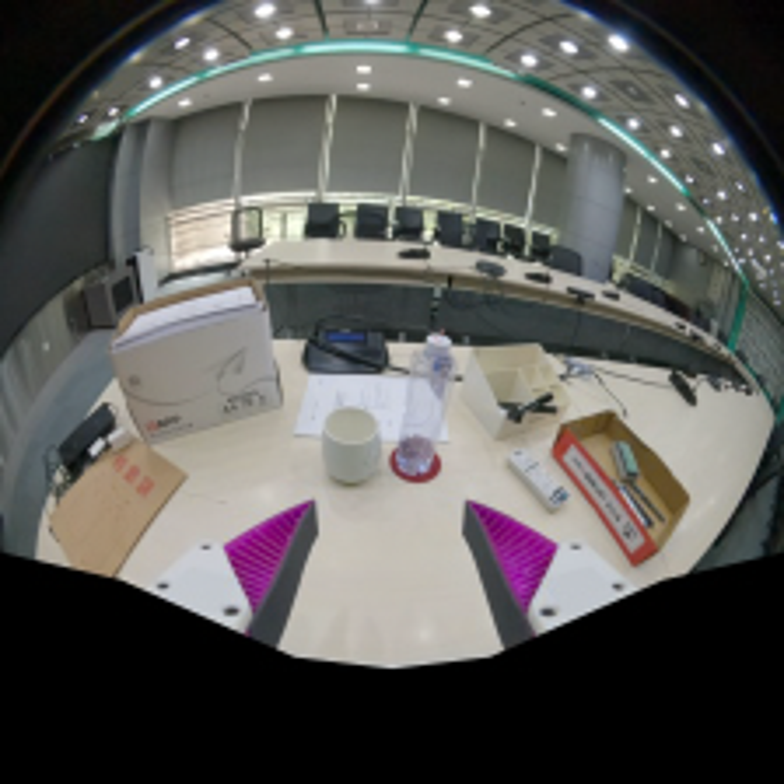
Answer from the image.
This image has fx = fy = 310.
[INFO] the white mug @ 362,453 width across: 0.08 metres.
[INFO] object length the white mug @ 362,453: 0.11 metres.
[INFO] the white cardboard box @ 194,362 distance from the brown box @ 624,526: 0.80 metres.
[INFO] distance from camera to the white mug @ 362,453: 0.43 metres.
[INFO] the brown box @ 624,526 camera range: 0.38 metres.
